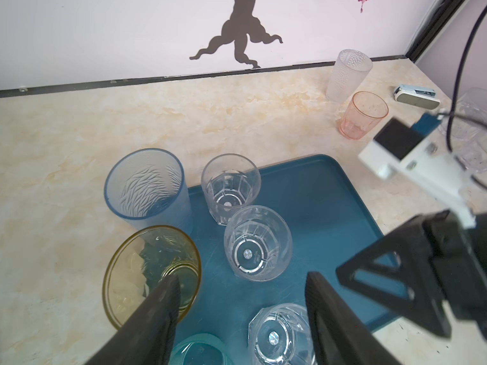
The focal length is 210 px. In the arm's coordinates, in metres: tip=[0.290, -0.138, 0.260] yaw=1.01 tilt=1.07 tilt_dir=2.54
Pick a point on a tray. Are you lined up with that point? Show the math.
Tray: pixel (308, 191)
Spot straight below the gripper: (225, 310)
Offset right in the picture ≈ 0.151 m
Offset up in the picture ≈ 0.175 m
Picture right, in the arm's axes = (cos(yaw), sin(yaw)) = (cos(1.01), sin(1.01)) = (0.532, 0.847)
Picture up, in the arm's axes = (-sin(yaw), cos(yaw)) = (-0.847, 0.532)
Move = offset right × picture right + offset up × picture up = 0.151 × (0.532, 0.847) + 0.175 × (-0.847, 0.532) = (-0.068, 0.221) m
Target = tip + move = (0.290, -0.138) + (-0.068, 0.221) = (0.222, 0.083) m
Distance to move = √((-0.068)² + 0.221²) = 0.231 m
Lined up (within 0.02 m)? 0.231 ≥ 0.02, so no
